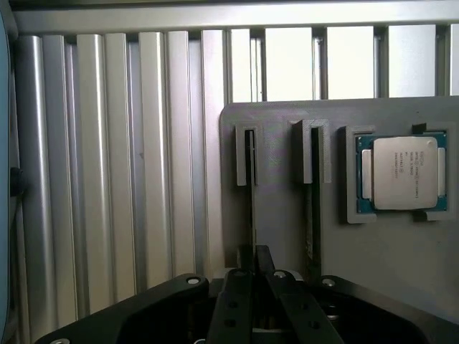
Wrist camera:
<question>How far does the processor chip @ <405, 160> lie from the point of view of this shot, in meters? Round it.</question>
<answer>0.16m.</answer>
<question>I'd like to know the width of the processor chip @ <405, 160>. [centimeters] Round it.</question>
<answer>4cm.</answer>
